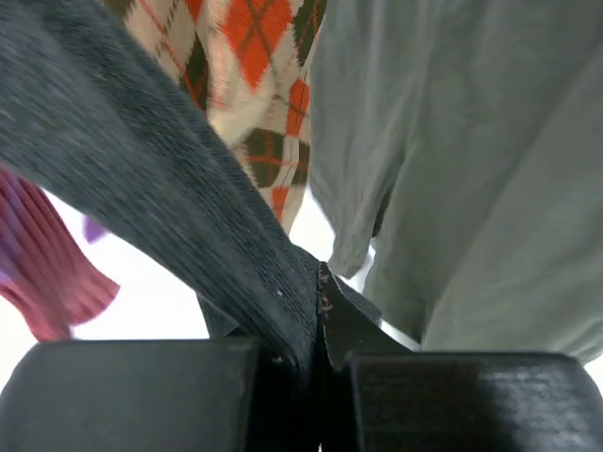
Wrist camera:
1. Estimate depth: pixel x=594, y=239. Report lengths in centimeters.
Roughly 18.4 centimeters from the viewpoint.
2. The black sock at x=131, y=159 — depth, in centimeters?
6.7 centimeters, roughly.
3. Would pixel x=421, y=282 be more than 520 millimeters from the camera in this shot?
no
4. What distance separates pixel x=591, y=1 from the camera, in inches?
Maybe 6.2 inches.
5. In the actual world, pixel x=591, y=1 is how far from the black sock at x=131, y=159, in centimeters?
Around 19.2 centimeters, point to point.
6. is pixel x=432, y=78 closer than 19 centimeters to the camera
no
